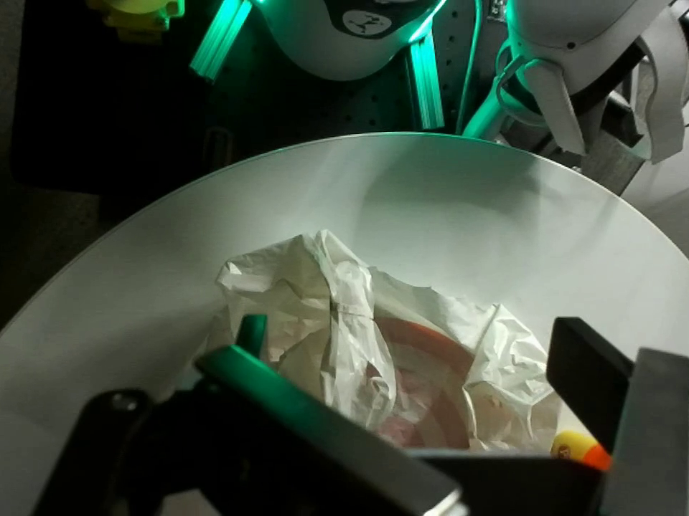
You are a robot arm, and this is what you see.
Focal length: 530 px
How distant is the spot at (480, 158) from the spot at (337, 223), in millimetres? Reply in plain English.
The vector from the spot at (337, 223) to the spot at (480, 158) has a length of 152 millimetres.
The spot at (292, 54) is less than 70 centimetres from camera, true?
Yes.
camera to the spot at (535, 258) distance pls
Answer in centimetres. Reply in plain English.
Measured from the camera, the spot at (535, 258) is 53.4 centimetres away.
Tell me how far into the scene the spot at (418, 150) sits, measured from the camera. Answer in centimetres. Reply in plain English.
Relative to the camera, the spot at (418, 150) sits at a depth of 49.6 centimetres.
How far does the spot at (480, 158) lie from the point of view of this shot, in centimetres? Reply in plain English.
The spot at (480, 158) has a depth from the camera of 51.1 centimetres.
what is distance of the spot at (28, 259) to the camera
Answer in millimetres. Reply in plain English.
The z-distance from the camera to the spot at (28, 259) is 1272 millimetres.
